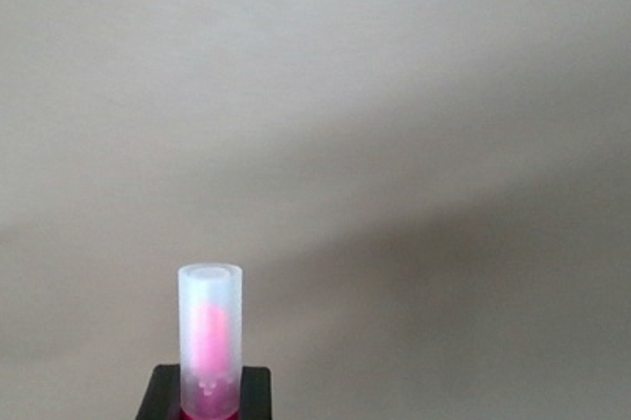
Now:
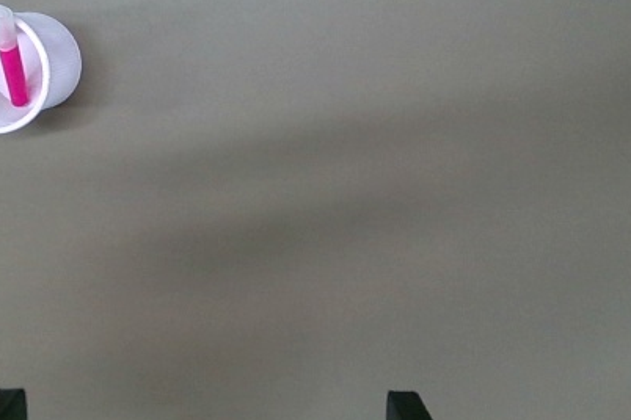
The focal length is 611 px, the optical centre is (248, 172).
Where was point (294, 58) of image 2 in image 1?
hidden
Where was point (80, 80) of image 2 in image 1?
out of view
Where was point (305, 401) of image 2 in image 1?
out of view
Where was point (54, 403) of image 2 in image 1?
out of view
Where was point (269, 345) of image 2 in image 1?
out of view
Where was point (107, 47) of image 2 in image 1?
out of view
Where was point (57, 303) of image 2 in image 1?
out of view
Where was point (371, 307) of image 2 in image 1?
out of view
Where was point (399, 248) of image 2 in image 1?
out of view
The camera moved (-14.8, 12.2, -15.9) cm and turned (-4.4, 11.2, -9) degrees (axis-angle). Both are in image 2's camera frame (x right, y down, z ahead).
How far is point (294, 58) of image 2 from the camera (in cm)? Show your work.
In image 1: hidden, so can't triangulate
Depth ≈ 51.8 cm
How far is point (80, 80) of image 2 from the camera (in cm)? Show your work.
In image 1: out of view, so can't triangulate
Depth ≈ 52.5 cm
